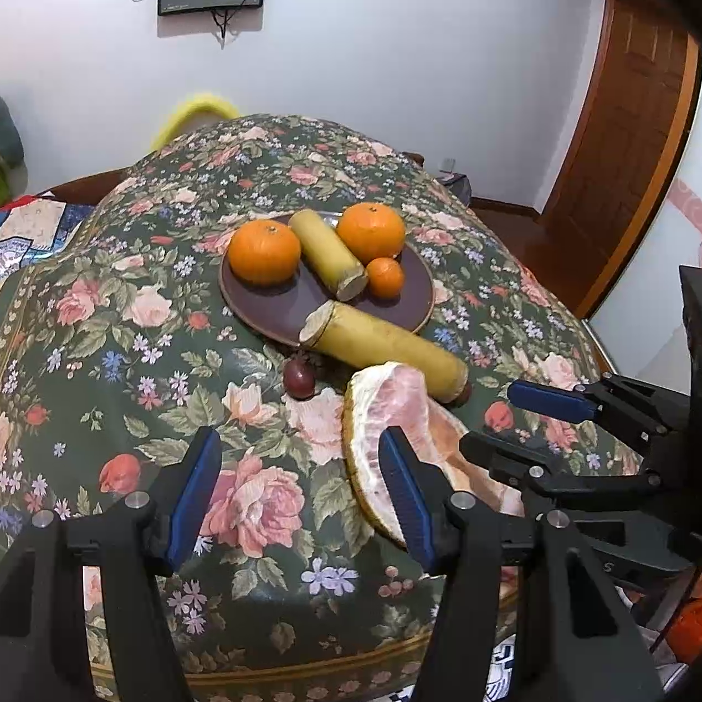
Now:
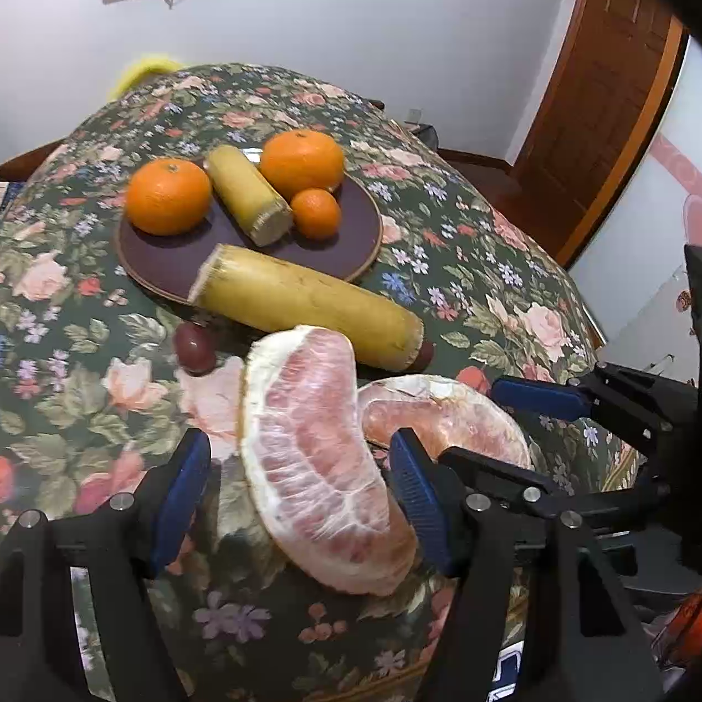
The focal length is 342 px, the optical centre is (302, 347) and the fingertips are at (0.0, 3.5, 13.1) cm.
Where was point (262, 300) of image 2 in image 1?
[361, 344]
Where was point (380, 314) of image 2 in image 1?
[437, 359]
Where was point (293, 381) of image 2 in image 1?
[386, 400]
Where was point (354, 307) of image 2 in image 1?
[421, 352]
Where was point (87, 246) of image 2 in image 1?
[191, 285]
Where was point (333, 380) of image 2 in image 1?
[413, 400]
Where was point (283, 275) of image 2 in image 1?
[374, 327]
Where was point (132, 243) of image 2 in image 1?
[236, 289]
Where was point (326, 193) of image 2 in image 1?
[393, 261]
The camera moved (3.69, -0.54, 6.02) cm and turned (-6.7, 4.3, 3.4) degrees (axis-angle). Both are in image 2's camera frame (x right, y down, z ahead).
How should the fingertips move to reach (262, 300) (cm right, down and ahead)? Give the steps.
Match in image 1: (361, 344)
Lens distortion: small
With the camera's turn undone = (361, 344) rotated by (6.7, -4.3, -3.4) degrees = (334, 301)
Disparity in x = 334 − 262 = 72 px
Pixels from centre = 334 − 302 = 32 px
Depth = (focal length × move right − pixels from centre × move ahead) / disparity = (342 × 3.69 − 32 × 6.02) / 72 = (1261.98 − 192.64) / 72 = 1069.34 / 72 = 14.9 cm
Right of the camera = (x − centre x) × depth / focal length = (262 − 302) × 14.9 / 342 = -1.7 cm
Down from the camera = (y − centre y) × depth / focal length = (300 − 347) × 14.9 / 342 = -2.0 cm
From the fingertips = (right, down, depth) − fingertips = (-1.7, -2.0, 14.9) − (0.0, 3.5, 13.1) = (-1.7, -5.5, 1.8) cm
Between the fingers? no
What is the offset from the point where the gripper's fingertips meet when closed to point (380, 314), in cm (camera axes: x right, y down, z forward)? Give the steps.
Match in image 1: (437, 359)
Lens distortion: too large to triangulate
Estimated depth ≈ 15.8 cm
Right of the camera = (x − centre x) × depth / focal length = (380 − 302) × 15.8 / 342 = 3.6 cm
Down from the camera = (y − centre y) × depth / focal length = (314 − 347) × 15.8 / 342 = -1.5 cm
From the fingertips = (right, down, depth) − fingertips = (3.6, -1.5, 15.8) − (0.0, 3.5, 13.1) = (3.6, -5.0, 2.7) cm
Between the fingers? no
